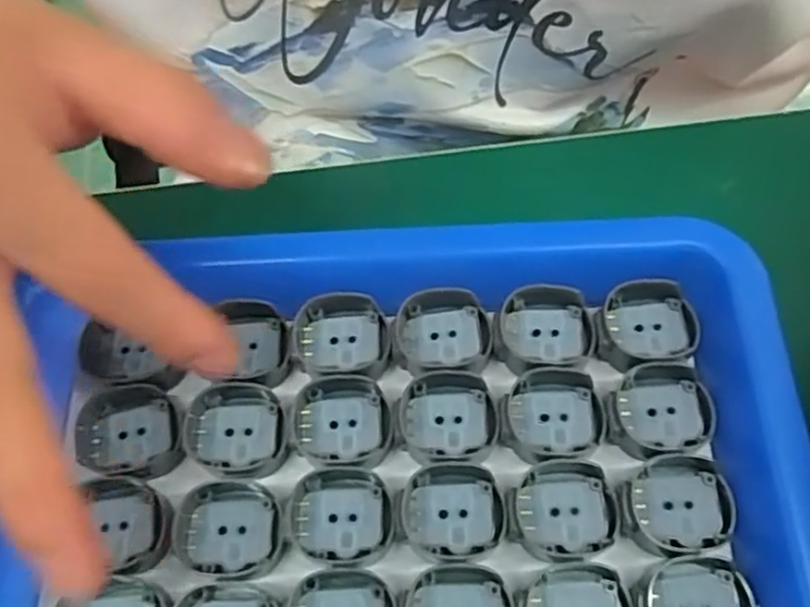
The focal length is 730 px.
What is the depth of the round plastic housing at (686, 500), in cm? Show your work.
Opposite edges: (626, 507), (734, 508)
True size ~ 2.8 cm
Apparent size = sqrt((734 - 626)**2 + (508 - 507)**2) = 108 px
Distance = focal length * true size / apparent size = 730 * 2.8 / 108 = 18.9 cm
